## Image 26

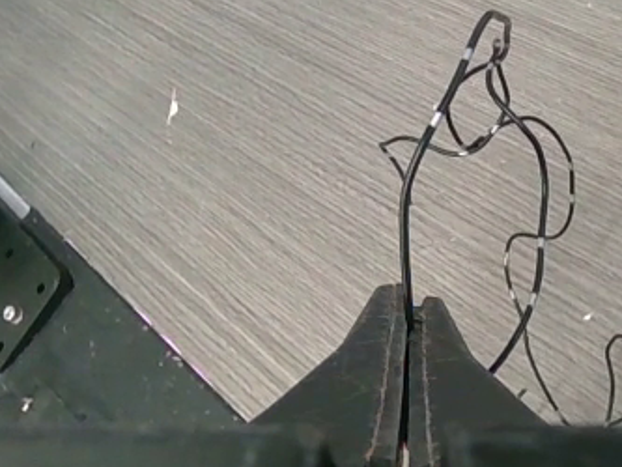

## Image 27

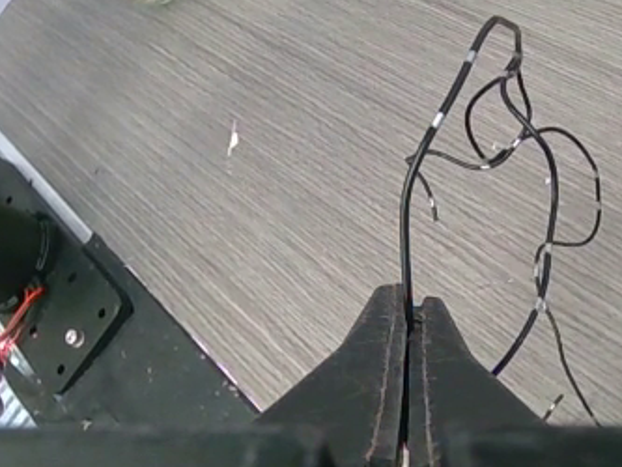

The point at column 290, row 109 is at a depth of 429 mm.
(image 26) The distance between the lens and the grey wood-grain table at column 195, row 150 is 421 mm.
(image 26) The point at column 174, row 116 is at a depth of 438 mm.
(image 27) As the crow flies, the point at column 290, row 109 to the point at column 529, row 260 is 177 mm.
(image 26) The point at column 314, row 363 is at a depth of 341 mm.
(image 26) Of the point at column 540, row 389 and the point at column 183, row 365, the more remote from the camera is the point at column 183, row 365.
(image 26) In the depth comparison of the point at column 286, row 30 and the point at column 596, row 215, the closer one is the point at column 596, row 215.
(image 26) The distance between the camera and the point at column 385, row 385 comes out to 95 mm.
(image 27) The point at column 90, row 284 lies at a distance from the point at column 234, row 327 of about 110 mm.
